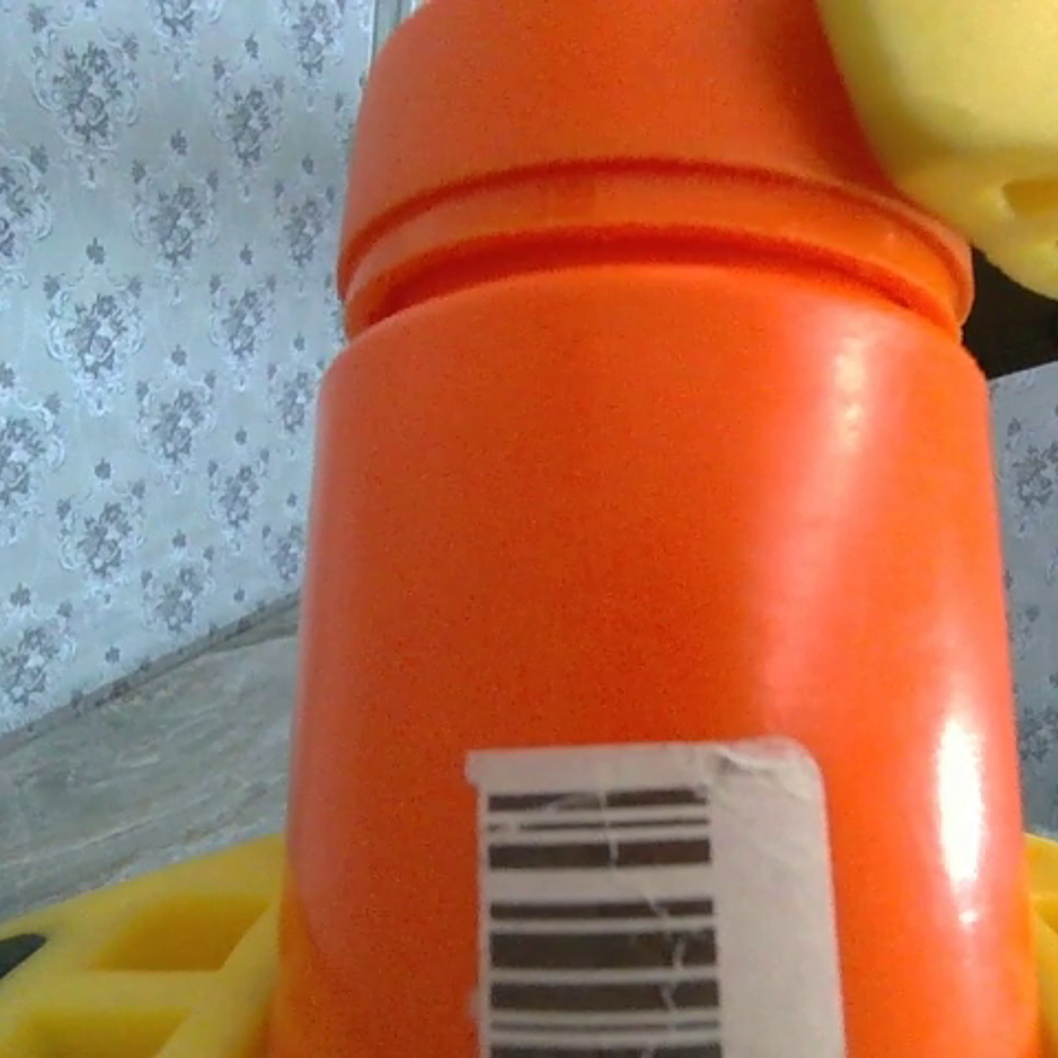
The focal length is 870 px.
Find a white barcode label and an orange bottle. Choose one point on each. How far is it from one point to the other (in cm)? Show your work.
White barcode label: pixel (660, 882), depth ≈ 5.0 cm
Orange bottle: pixel (655, 737), depth ≈ 5.2 cm
Difference across the image ≈ 0.8 cm
Depth difference = 5.2 - 5.0 = 0.2 cm
Total distance = sqrt(difference across the image^2 + depth difference^2) = sqrt(0.8^2 + 0.2^2) = 0.8 cm
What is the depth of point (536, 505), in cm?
5.4
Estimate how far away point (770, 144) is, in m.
0.055
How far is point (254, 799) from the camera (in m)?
0.493
